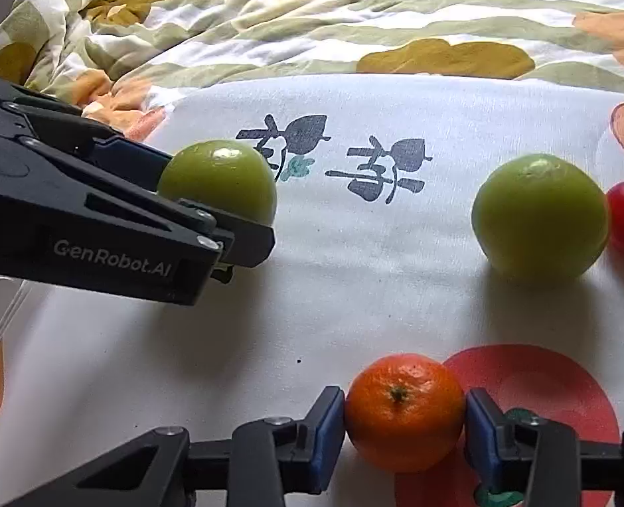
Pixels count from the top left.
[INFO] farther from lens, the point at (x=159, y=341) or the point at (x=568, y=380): The point at (x=159, y=341)
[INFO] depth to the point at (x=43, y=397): 214 millimetres
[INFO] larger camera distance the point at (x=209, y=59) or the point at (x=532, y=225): The point at (x=209, y=59)
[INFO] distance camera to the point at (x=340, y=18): 850 millimetres
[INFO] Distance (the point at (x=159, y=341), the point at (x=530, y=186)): 171 millimetres
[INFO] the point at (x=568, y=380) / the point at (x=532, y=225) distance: 60 millimetres
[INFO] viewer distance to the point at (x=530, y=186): 165 millimetres
